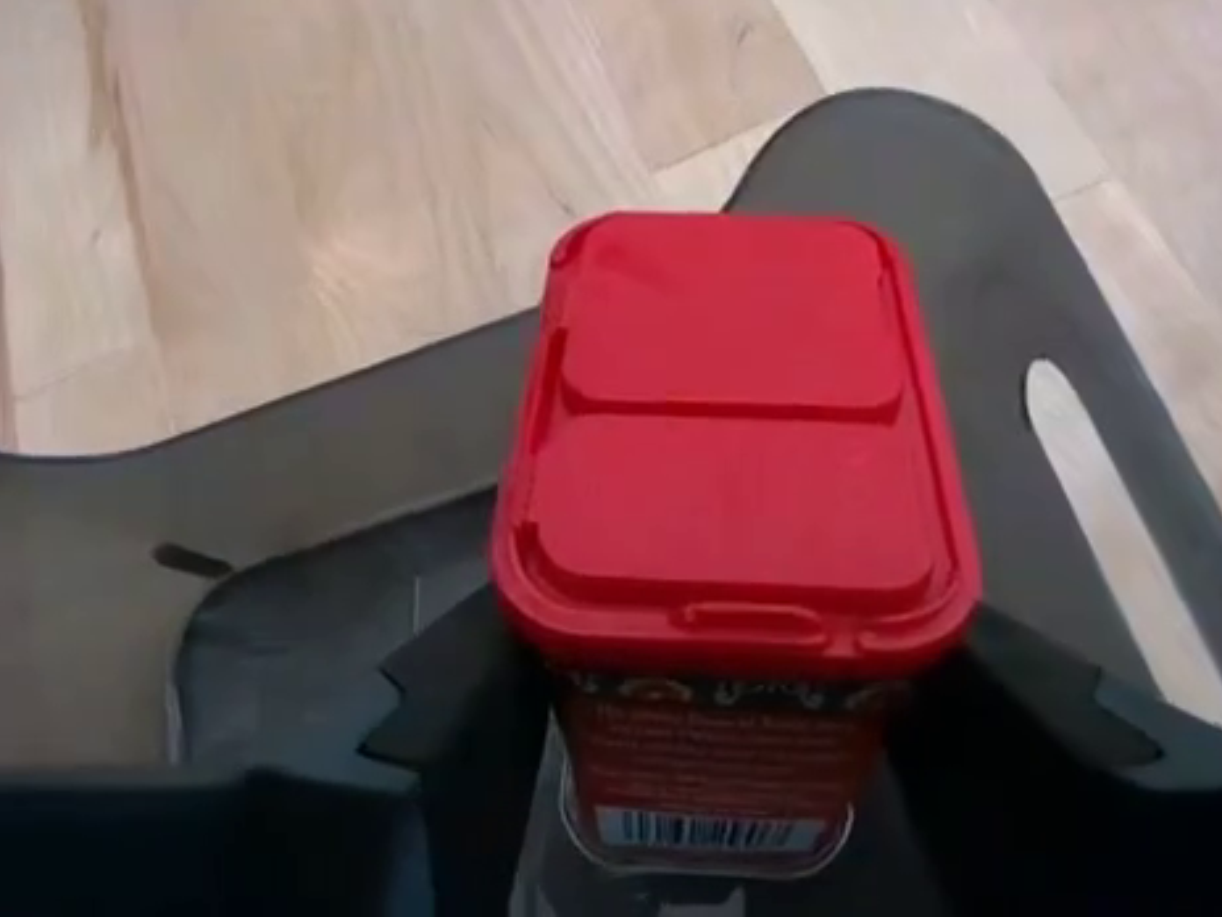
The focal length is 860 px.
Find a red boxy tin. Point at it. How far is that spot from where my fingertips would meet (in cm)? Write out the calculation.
Where the fingertips would meet: at (711, 594), depth ≈ 10.9 cm
Red boxy tin: at (733, 546), depth ≈ 7.6 cm
Forward = object depth − fingertip depth = 7.6 − 10.9 = -3.3 cm
Right of the fingertips ≈ -0.1 cm
Down from the fingertips ≈ -1.0 cm
Total distance = √(forward² + right² + down²) = √((-3.3)² + (-0.1)² + (-1.0)²) = 3.4 cm
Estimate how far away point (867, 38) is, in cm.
21.4
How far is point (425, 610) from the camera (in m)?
0.190
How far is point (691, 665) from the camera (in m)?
0.077
